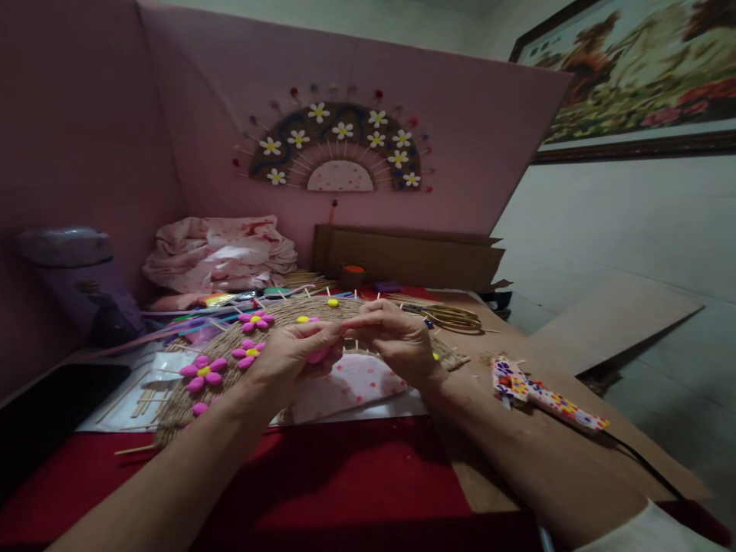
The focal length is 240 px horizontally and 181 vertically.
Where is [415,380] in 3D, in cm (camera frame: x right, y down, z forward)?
(4.6, 13.7, 24.4)

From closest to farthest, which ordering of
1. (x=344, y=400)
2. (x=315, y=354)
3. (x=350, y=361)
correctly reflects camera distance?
(x=315, y=354)
(x=344, y=400)
(x=350, y=361)

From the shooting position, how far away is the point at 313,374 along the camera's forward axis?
0.243m

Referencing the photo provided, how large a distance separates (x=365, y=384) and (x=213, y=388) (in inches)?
6.97

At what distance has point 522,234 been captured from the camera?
1.706 meters

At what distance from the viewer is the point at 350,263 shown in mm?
582

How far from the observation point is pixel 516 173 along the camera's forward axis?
1.984 ft

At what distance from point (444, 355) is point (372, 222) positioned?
417 mm

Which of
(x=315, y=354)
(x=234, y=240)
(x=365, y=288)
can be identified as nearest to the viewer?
(x=315, y=354)

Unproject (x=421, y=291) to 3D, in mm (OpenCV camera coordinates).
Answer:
(134, 52, 641)

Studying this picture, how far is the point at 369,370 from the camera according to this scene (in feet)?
1.042

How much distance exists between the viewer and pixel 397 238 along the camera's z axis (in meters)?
0.636

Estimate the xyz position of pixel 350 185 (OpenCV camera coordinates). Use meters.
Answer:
(-0.040, -0.266, 0.532)

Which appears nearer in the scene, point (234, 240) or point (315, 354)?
point (315, 354)

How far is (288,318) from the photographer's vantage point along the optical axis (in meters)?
0.337

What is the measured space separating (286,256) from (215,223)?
171 mm

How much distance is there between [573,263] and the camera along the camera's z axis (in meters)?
1.432

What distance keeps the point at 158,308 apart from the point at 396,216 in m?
0.554

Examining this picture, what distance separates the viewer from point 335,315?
1.198 ft

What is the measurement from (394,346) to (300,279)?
407mm

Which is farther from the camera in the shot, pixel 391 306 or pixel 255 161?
pixel 255 161

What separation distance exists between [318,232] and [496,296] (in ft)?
5.552

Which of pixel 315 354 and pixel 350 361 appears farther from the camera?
pixel 350 361
